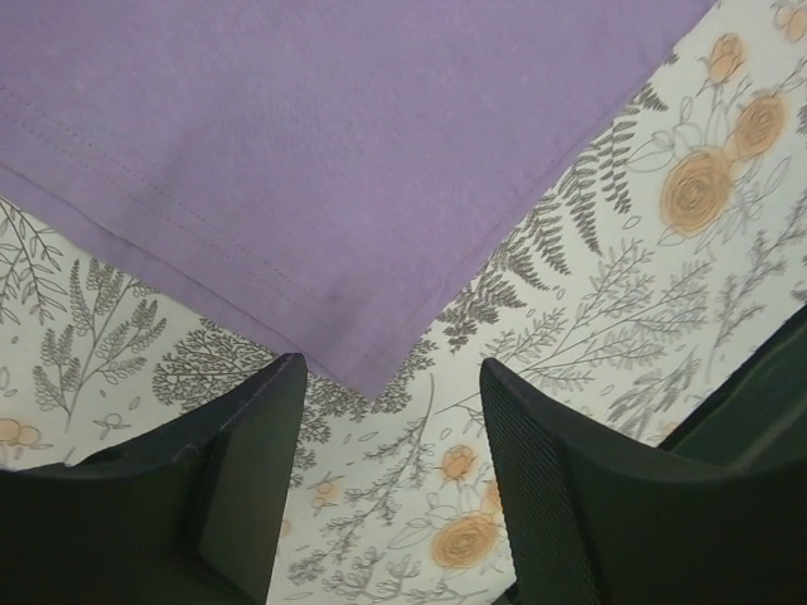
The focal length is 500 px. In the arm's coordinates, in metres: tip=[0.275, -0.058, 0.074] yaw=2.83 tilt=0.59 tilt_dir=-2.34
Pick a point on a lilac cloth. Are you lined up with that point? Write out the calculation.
Lilac cloth: at (307, 167)
Where the gripper would land: (349, 301)
Gap right in the image: about -0.014 m
Gap up in the image: about 0.054 m
Image right, in the arm's axes = (cos(yaw), sin(yaw)) = (cos(2.83), sin(2.83)) = (-0.952, 0.307)
Image up, in the arm's axes = (-sin(yaw), cos(yaw)) = (-0.307, -0.952)
Move = gap right * image right + gap up * image up = -0.014 * (-0.952, 0.307) + 0.054 * (-0.307, -0.952) = (-0.003, -0.056) m
Target = tip + move = (0.275, -0.058) + (-0.003, -0.056) = (0.272, -0.114) m
Length of the move = sqrt((-0.003)^2 + (-0.056)^2) = 0.056 m
Lined up (within 0.02 m)? 0.056 >= 0.02, so no
